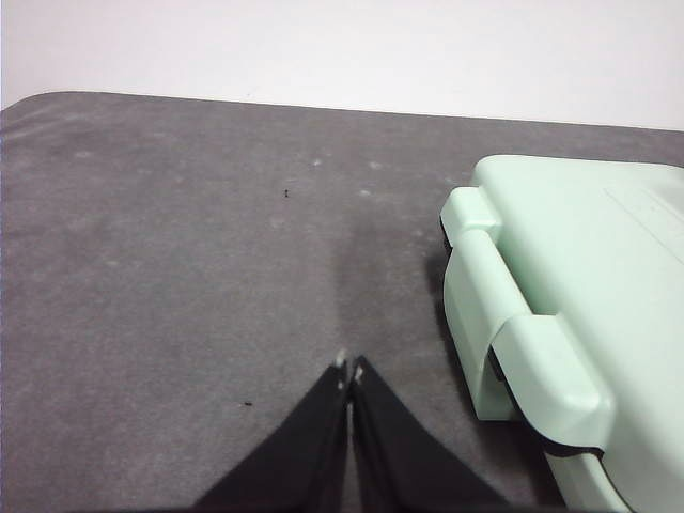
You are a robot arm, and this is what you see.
<question>Estimate depth: the flat cover at pixel column 577, row 278.
A) 215 millimeters
B) 429 millimeters
C) 108 millimeters</question>
<answer>A) 215 millimeters</answer>
<question>Compared with the dark grey table at pixel column 160, row 267, is the point at column 527, row 234 closer to the camera?
A) Yes
B) No</question>
<answer>A) Yes</answer>
<question>Please tell me the depth of the point at column 175, row 105 as seen from the camera.
A) 635 millimeters
B) 367 millimeters</question>
<answer>A) 635 millimeters</answer>
